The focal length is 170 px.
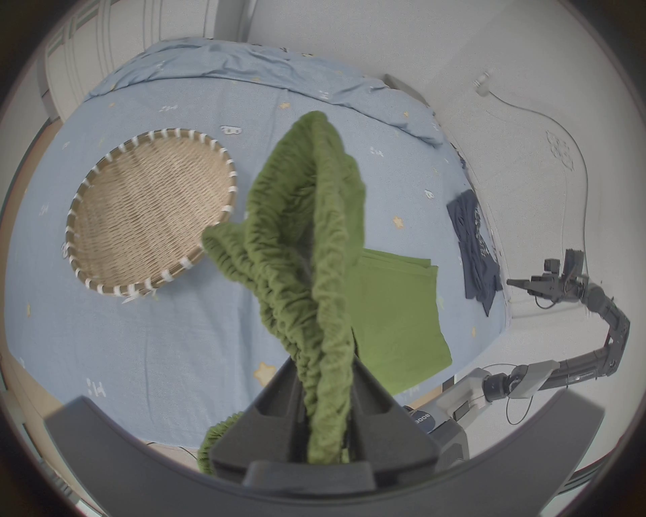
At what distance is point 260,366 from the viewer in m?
0.225

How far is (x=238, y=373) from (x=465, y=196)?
2.971 ft

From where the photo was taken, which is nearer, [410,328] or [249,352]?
[249,352]

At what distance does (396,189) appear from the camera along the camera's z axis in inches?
17.68

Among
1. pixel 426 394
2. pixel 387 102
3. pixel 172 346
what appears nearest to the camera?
pixel 172 346

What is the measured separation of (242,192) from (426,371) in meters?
0.508

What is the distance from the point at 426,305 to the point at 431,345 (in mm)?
94

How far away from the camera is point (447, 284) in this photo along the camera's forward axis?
42.9 cm

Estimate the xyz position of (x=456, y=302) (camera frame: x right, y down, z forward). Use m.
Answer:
(0.394, 0.130, 0.428)

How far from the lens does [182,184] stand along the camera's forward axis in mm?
238

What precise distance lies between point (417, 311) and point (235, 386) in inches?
14.80

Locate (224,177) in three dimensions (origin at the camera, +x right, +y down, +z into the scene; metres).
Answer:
(-0.149, -0.122, 0.227)

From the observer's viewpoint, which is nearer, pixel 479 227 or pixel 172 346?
pixel 172 346

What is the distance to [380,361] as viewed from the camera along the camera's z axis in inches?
10.78

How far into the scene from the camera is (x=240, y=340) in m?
0.226

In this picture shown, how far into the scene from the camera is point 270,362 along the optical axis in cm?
23.2

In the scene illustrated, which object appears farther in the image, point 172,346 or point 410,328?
point 410,328

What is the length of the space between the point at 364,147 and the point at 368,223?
261mm

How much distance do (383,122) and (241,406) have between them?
0.920m

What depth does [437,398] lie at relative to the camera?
1.048 ft

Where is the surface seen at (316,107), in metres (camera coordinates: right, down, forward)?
(-0.021, -0.474, 0.440)

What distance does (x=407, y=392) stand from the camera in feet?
0.967

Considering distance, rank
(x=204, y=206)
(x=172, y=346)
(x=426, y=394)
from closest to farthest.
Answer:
1. (x=172, y=346)
2. (x=204, y=206)
3. (x=426, y=394)
